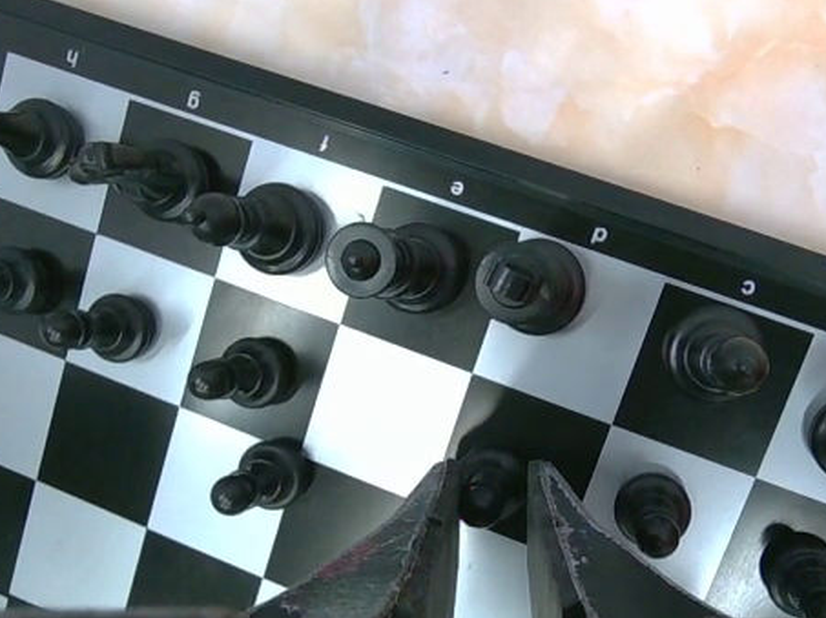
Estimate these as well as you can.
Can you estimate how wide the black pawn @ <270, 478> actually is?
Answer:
0.014 m
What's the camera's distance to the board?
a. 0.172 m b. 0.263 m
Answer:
a. 0.172 m
